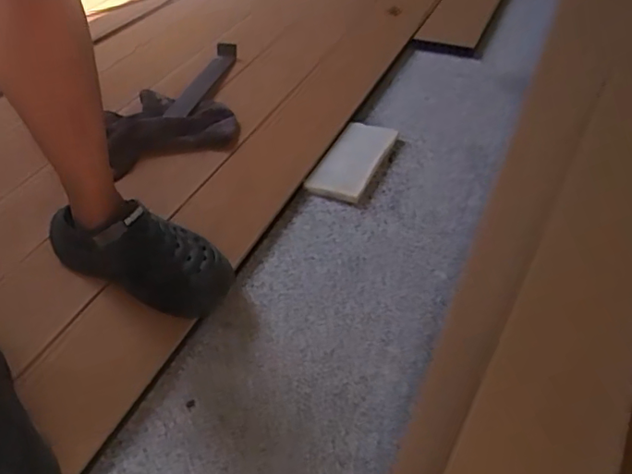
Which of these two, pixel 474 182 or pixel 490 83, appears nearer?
pixel 474 182

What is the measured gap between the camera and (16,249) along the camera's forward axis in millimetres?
905

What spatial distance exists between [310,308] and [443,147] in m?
0.48

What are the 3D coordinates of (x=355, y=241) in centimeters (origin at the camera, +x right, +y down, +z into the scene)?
(6.0, 0.8, 89.8)

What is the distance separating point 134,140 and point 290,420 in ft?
2.04

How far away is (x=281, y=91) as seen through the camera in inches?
52.88

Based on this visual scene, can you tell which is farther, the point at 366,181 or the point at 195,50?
the point at 195,50

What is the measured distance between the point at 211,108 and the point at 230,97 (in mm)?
227

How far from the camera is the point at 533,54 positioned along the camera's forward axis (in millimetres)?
1360

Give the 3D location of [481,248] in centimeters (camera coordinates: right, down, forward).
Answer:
(26.4, 1.8, 93.0)

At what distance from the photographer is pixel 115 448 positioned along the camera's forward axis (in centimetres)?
63.4

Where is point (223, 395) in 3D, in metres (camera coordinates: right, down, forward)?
(-0.116, 0.197, 0.694)

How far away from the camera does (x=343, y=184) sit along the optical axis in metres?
0.98

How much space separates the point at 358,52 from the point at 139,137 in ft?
2.03

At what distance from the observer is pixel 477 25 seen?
145.5cm

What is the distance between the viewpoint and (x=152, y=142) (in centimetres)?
103.8

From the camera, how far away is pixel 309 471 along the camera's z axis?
0.63 metres

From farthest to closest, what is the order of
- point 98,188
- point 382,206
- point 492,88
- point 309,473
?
point 492,88 > point 382,206 > point 98,188 > point 309,473

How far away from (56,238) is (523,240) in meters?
0.69

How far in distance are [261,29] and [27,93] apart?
3.628ft

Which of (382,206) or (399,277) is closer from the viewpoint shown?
(399,277)

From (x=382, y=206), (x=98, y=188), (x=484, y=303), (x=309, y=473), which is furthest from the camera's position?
(x=382, y=206)

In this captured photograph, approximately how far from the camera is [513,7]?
1.52 metres
